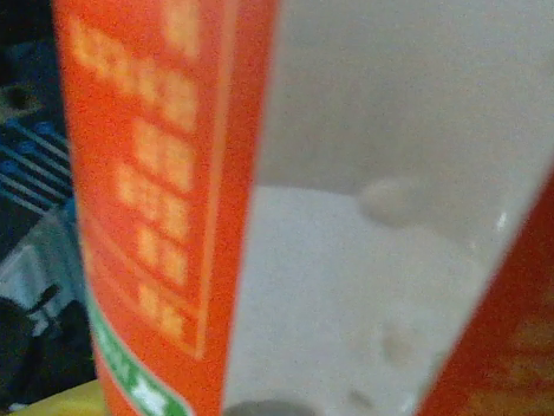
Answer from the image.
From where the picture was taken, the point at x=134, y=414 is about 6.2 centimetres away.
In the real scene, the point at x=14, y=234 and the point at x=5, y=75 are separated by 65.8 centimetres, point to point.
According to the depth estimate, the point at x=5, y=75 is 13.7 centimetres from the camera.
